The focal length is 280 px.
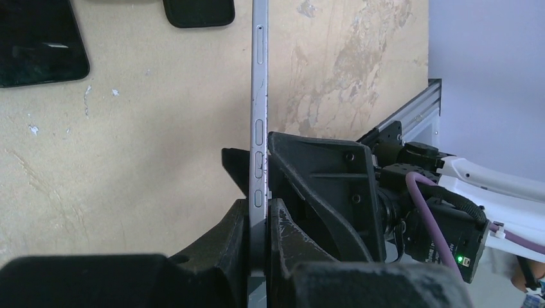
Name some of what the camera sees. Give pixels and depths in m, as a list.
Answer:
- black phone (39,42): 0.216 m

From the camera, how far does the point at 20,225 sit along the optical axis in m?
0.241

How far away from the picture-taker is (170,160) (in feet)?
1.023

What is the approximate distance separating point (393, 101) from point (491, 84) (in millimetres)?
224

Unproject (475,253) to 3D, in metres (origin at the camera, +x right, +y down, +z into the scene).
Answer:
(0.155, 0.076, 0.213)

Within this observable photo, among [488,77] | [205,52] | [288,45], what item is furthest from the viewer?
[488,77]

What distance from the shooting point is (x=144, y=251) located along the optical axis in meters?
0.318

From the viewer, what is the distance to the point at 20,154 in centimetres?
23.0

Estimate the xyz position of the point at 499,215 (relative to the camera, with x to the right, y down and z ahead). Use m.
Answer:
(0.220, 0.058, 0.271)

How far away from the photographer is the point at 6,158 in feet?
0.738

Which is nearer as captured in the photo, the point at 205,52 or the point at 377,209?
the point at 377,209

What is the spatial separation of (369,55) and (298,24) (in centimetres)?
17.6

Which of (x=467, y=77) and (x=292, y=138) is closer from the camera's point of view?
(x=292, y=138)

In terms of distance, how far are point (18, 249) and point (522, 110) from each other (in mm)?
834

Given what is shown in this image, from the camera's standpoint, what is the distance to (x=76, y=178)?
25.9cm

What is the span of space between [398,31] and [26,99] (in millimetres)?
570

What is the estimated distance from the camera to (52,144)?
0.792ft

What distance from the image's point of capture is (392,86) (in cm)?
56.1
